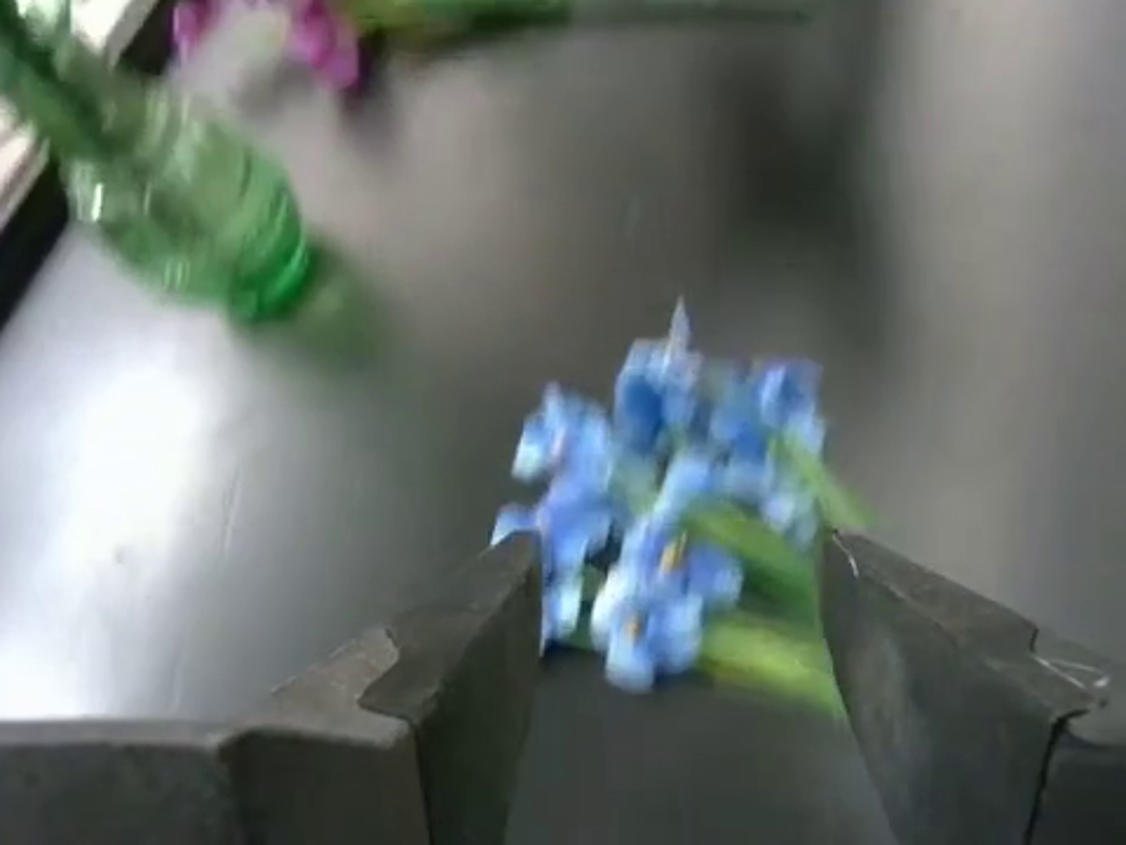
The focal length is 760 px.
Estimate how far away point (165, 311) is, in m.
0.361
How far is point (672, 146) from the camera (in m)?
0.328
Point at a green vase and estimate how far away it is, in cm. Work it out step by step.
Location: (181, 198)
Edge pixels: (81, 220), (175, 94)
Size in the image = sqrt((175 - 81)^2 + (220 - 94)^2) = 157 px
Real size: about 5.8 cm
Depth = focal length * real size / size in the image = 760 * 5.8 / 157 = 28.1 cm
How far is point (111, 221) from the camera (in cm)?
28.0
